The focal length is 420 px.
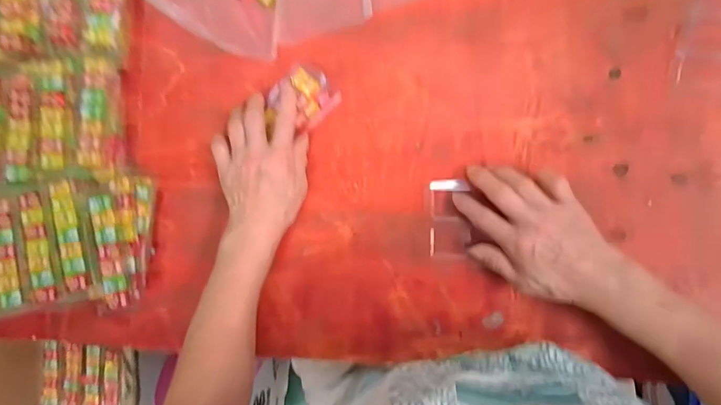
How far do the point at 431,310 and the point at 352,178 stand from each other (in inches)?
6.19

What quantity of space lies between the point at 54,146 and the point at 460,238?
445mm

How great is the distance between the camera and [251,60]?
0.469m

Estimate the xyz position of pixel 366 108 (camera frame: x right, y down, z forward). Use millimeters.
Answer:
(6, -100, 450)

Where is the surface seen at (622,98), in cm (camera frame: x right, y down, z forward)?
(25.3, -10.1, 41.1)

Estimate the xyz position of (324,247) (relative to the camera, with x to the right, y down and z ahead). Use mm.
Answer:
(-38, 48, 447)

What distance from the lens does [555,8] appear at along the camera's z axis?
429mm

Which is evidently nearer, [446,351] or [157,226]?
[446,351]

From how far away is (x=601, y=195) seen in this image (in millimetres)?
413

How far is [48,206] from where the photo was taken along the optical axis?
0.462m

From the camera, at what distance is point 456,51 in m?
0.438

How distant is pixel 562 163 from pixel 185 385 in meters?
0.408

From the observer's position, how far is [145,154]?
19.01 inches

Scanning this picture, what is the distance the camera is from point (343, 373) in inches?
21.40

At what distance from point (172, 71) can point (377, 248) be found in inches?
12.27

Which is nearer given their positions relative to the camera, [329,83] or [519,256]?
[519,256]

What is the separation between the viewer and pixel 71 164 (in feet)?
1.537

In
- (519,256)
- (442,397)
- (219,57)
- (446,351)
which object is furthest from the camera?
(219,57)

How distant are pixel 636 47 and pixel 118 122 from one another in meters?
0.549

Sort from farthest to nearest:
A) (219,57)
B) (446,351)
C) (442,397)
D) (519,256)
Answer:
1. (219,57)
2. (446,351)
3. (519,256)
4. (442,397)

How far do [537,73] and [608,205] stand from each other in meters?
0.147

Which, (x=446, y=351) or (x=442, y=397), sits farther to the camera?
(x=446, y=351)

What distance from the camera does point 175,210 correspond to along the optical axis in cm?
47.3
